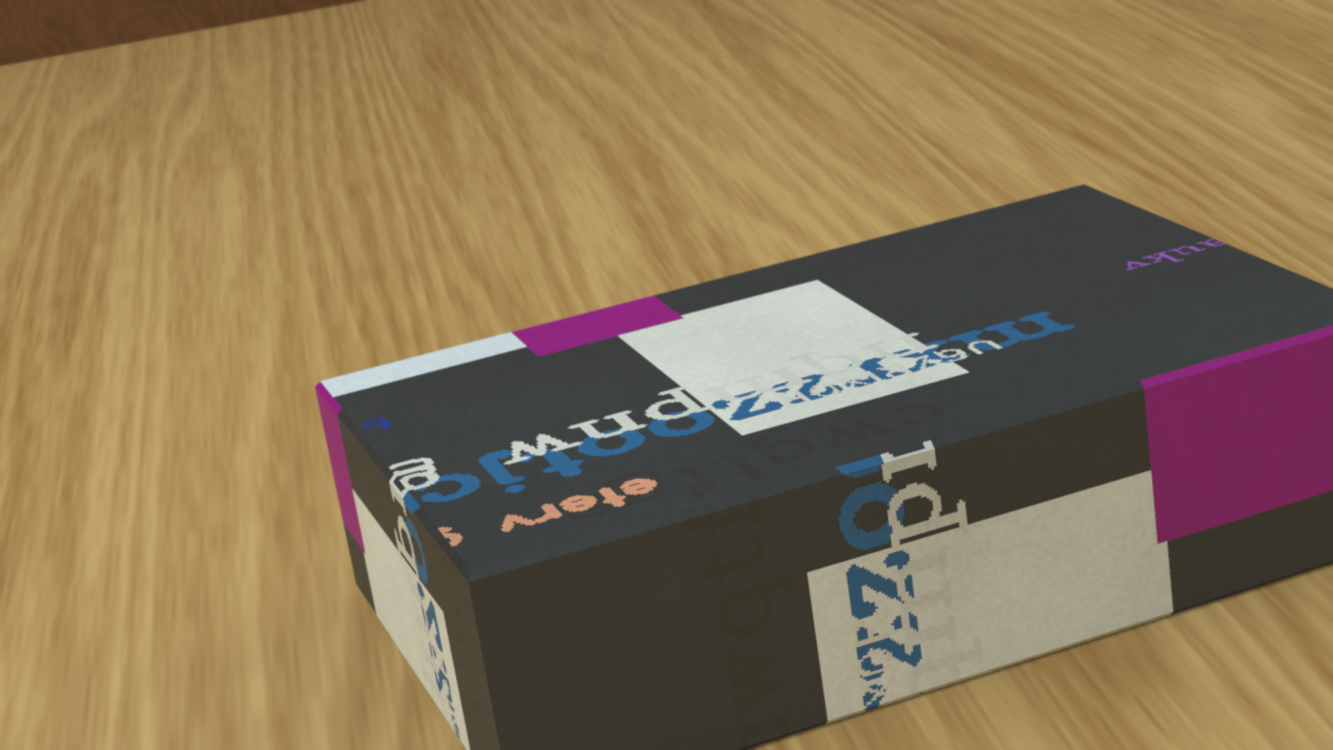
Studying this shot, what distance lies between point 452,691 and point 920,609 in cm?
5.6

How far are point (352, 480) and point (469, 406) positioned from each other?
21 millimetres

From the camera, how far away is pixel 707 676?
0.285 metres

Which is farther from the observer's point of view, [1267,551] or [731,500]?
[1267,551]

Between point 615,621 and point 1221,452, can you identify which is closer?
point 615,621

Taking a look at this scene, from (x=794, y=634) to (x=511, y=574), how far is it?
0.118ft

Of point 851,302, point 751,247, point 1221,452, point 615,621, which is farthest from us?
point 751,247

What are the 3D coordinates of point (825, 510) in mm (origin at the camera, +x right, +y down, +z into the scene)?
(18, 15, 285)

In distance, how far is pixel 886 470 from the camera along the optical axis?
28.6cm

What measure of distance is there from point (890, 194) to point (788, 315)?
15.9 cm

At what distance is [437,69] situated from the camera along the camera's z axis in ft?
2.152

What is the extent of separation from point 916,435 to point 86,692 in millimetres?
119

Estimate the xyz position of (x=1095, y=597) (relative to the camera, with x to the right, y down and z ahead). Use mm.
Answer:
(52, 27, 301)

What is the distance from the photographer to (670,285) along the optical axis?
0.457 meters

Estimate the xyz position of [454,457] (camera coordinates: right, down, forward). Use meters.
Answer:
(-0.026, 0.010, 0.305)

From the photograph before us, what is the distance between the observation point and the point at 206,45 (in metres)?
0.732

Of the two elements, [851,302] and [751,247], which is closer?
[851,302]

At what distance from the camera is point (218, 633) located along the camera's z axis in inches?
13.50

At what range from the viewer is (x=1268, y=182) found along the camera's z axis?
46.2 centimetres

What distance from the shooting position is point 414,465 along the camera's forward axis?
0.997ft

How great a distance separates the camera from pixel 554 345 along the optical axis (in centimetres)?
33.8

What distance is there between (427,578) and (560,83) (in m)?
0.340

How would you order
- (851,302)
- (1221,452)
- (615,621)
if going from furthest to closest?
(851,302)
(1221,452)
(615,621)
